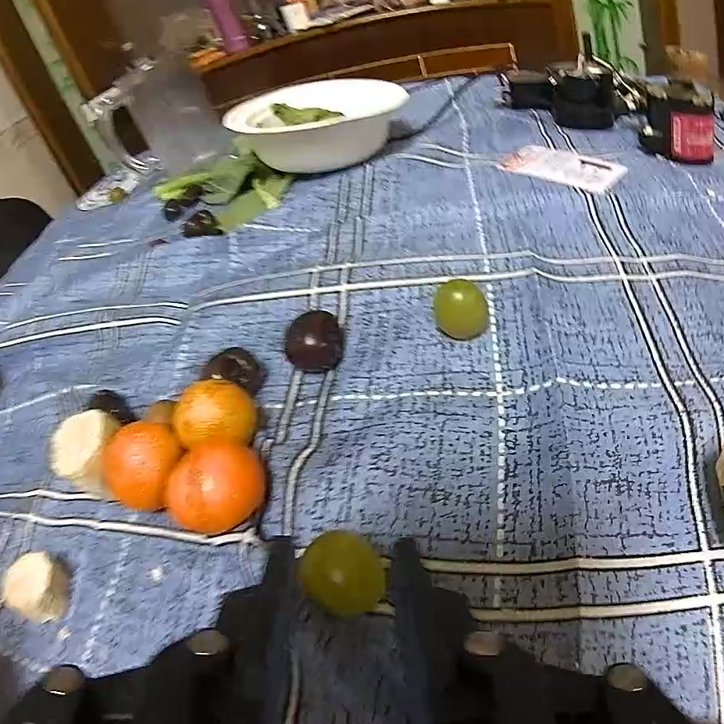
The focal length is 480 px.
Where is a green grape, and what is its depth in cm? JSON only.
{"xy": [338, 568], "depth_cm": 13.0}
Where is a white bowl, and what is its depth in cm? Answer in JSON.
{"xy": [326, 145], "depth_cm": 31.5}
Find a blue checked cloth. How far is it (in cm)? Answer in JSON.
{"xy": [681, 308], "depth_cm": 17.1}
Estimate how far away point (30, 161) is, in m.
1.274
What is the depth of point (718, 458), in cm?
11.6
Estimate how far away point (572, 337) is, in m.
0.180
